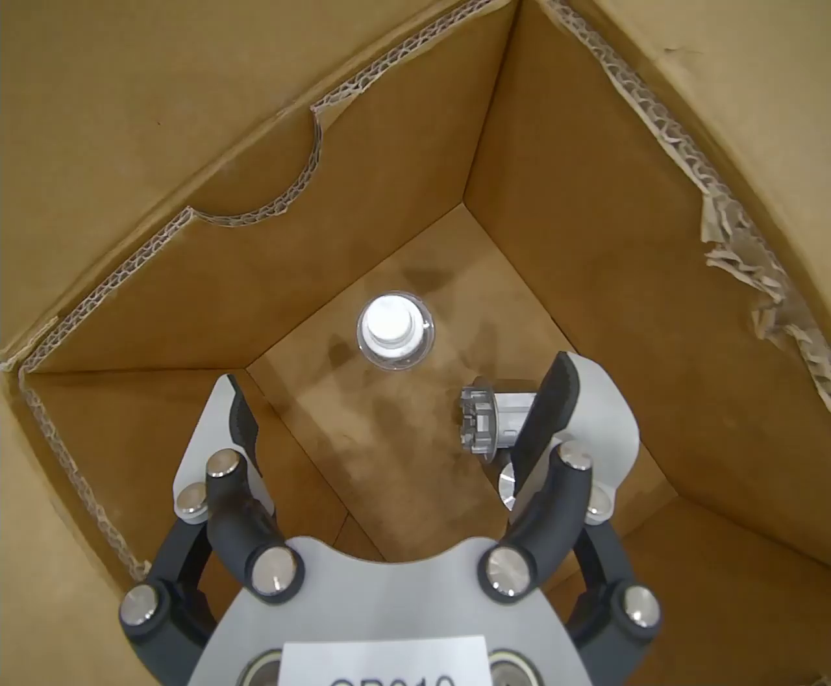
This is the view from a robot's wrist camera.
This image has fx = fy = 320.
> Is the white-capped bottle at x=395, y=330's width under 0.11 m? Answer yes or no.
Yes.
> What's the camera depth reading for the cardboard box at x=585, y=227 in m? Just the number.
0.151
